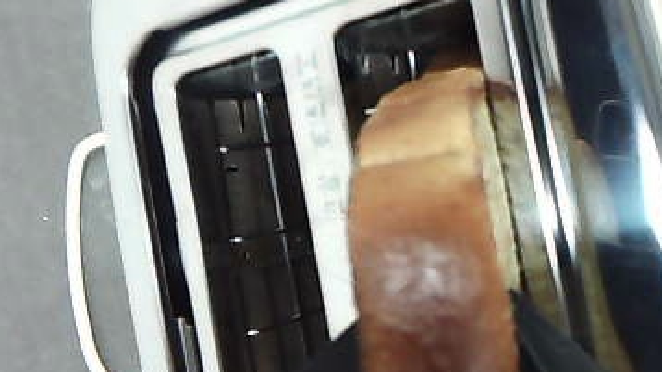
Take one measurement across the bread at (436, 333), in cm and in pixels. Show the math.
Actual span ~ 1.7 cm
Endpoints: (361, 341), (512, 327)
Apparent span = sqrt((512 - 361)**2 + (341 - 327)**2) = 152 px
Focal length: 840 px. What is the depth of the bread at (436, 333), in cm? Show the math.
Depth = focal length * actual span / apparent span = 840 * 1.7 / 152 = 9.4 cm
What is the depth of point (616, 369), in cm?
15.7
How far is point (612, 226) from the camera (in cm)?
15.7
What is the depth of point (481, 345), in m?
0.091
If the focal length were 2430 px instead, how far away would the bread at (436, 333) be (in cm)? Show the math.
Depth = focal length * actual span / apparent span = 2430 * 1.7 / 152 = 27.2 cm
